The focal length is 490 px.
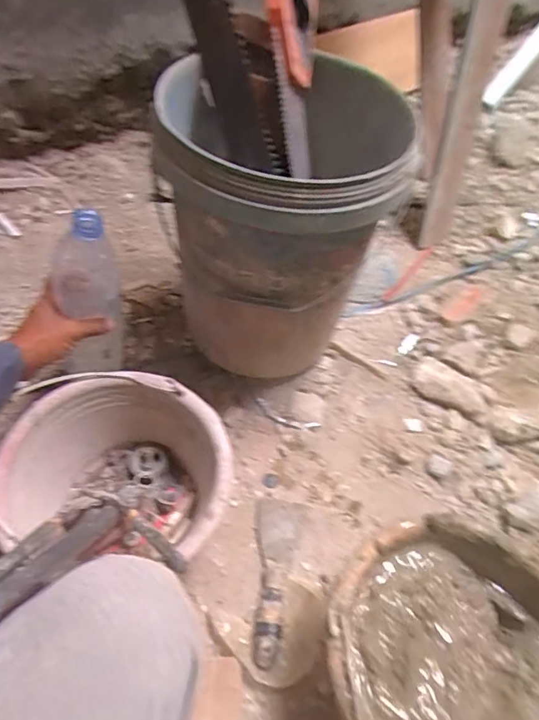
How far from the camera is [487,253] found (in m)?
1.043

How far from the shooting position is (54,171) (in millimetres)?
1035

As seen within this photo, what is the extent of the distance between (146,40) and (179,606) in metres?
0.961

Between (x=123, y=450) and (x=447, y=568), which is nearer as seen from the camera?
(x=447, y=568)

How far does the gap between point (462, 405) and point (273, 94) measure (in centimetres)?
54.6

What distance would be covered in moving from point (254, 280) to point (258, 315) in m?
0.082

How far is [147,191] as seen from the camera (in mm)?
1039

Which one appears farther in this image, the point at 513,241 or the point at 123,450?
the point at 513,241

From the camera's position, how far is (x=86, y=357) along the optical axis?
704 mm

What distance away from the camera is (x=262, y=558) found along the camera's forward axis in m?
0.648

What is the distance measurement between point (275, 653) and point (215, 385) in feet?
1.293

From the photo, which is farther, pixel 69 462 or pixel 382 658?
pixel 69 462

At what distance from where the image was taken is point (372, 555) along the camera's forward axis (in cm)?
50.8

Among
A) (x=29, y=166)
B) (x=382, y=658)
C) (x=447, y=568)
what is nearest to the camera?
(x=382, y=658)

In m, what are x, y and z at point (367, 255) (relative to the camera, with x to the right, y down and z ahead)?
(0.191, -0.202, 0.954)

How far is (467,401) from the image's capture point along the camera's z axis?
80.6 centimetres

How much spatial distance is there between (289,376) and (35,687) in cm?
59.0

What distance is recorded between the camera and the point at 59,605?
284 mm

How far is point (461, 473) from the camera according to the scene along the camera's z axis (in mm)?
742

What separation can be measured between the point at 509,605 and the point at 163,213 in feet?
2.896

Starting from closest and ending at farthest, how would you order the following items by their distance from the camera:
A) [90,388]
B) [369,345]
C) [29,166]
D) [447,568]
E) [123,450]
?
1. [447,568]
2. [90,388]
3. [123,450]
4. [369,345]
5. [29,166]

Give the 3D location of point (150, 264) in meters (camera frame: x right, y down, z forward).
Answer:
(-0.226, -0.182, 0.935)

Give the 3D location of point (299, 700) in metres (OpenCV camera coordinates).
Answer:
(0.034, 0.388, 0.559)
